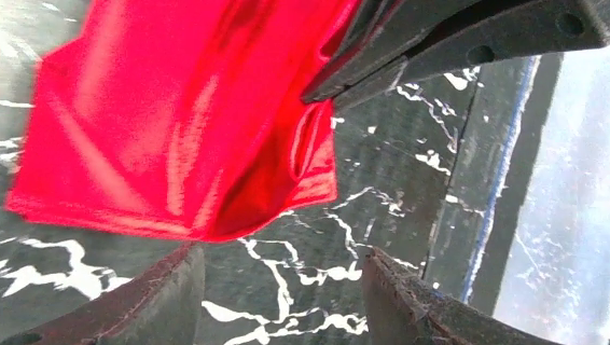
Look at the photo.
distant one of the surface at (495, 209), the surface at (236, 323)	The surface at (495, 209).
d(the surface at (322, 239), the surface at (495, 209))	8.0 inches.
measured distance the surface at (503, 119) to the surface at (236, 323)	11.6 inches.
3D dist the surface at (233, 128) to the surface at (581, 217)	19.1 inches.
the surface at (581, 217)/the surface at (503, 119) closer to camera	The surface at (503, 119).
farther item, the surface at (233, 128) vs the surface at (537, 116)	The surface at (537, 116).
the surface at (322, 239) distance to camera	11.7 inches.
